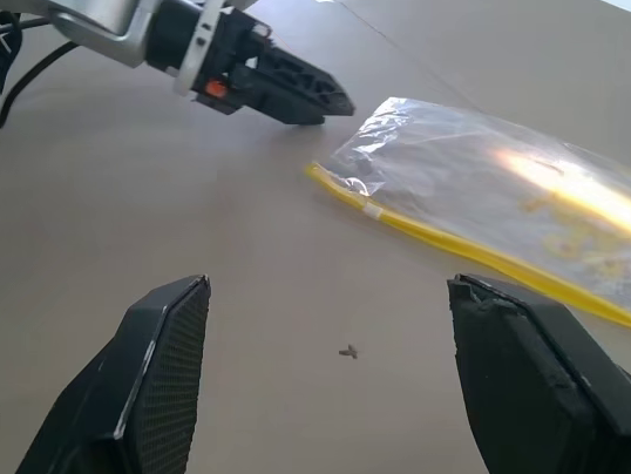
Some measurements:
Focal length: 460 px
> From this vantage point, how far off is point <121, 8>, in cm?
28.1cm
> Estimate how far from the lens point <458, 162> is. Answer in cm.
34.5cm
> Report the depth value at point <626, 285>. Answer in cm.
26.5cm
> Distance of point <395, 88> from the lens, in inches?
17.2in
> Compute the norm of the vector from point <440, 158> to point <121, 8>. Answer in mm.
239mm
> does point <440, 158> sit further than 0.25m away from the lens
yes
